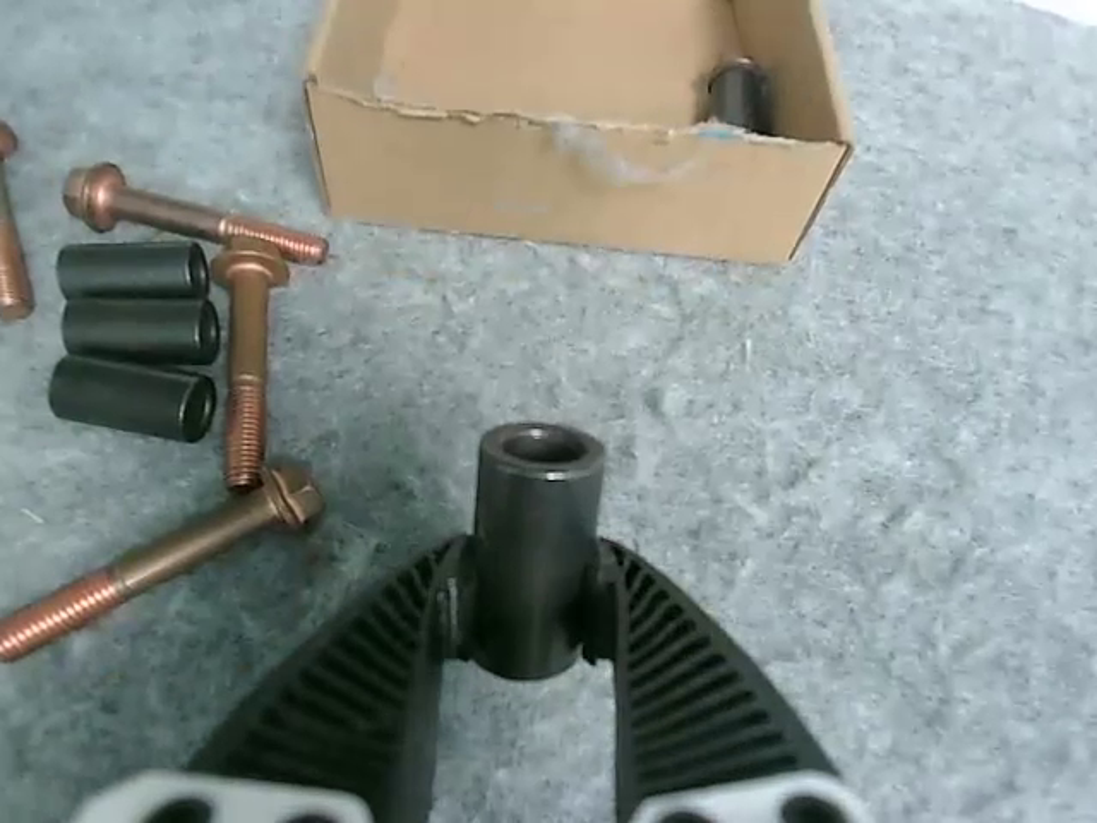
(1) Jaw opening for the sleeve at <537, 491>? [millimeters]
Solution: roughly 19 mm
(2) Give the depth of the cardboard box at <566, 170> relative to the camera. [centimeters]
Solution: roughly 22.7 cm
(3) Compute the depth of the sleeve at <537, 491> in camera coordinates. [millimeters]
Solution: roughly 114 mm
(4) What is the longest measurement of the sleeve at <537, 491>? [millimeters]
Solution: roughly 42 mm
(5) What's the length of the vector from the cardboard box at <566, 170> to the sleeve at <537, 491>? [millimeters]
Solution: roughly 140 mm
